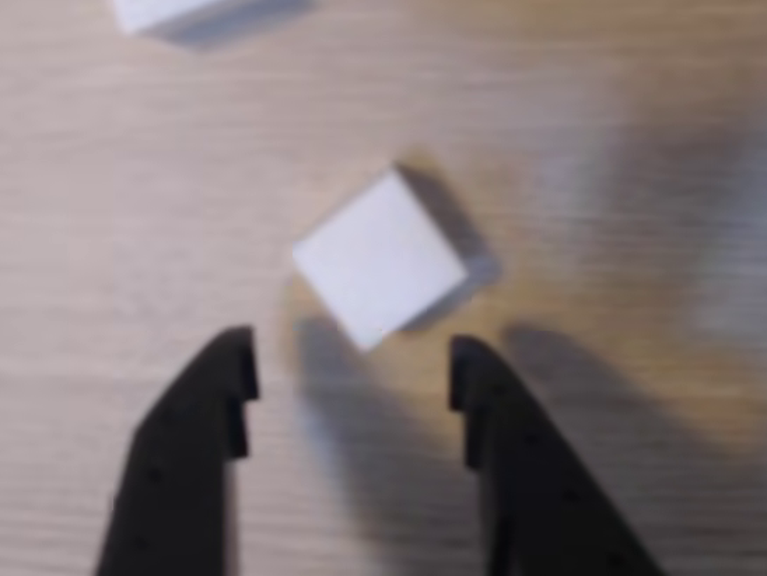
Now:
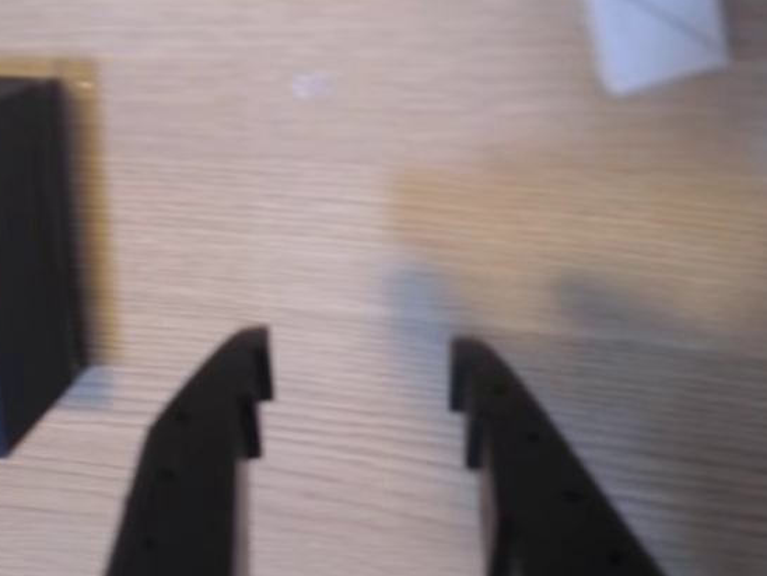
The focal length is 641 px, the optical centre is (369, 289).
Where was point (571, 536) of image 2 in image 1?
on the gripper
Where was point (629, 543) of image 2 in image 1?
on the gripper
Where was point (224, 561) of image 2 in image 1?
on the gripper
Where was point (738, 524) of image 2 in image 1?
out of view
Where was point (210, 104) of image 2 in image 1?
out of view
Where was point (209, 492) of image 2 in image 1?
on the gripper
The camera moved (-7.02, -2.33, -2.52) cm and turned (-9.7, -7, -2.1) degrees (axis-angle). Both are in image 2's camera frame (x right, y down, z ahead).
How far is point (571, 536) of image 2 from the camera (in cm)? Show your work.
In image 1: it moves with the camera, so can't triangulate
Estimated depth: about 7.5 cm
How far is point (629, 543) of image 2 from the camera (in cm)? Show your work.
In image 1: it moves with the camera, so can't triangulate
Estimated depth: about 7.3 cm
